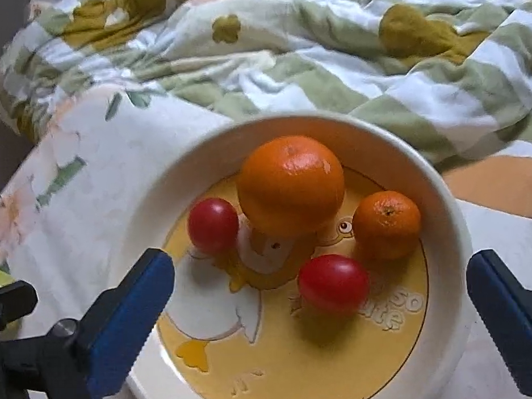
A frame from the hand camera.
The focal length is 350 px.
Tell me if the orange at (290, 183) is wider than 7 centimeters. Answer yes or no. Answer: No
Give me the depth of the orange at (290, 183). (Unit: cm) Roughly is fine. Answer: 17
